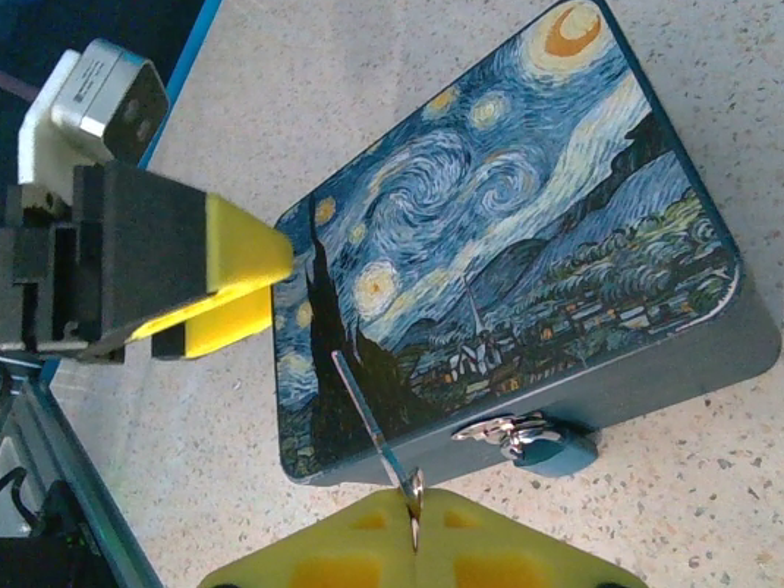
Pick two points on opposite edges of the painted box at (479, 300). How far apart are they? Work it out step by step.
Physical span ≈ 15.4 cm
Opposite edges: (389, 130), (571, 472)
Apparent span = √((571 − 389)² + (472 − 130)²) = 387 px
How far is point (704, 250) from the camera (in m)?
0.14
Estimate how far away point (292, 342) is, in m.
0.24
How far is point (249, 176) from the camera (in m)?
0.47
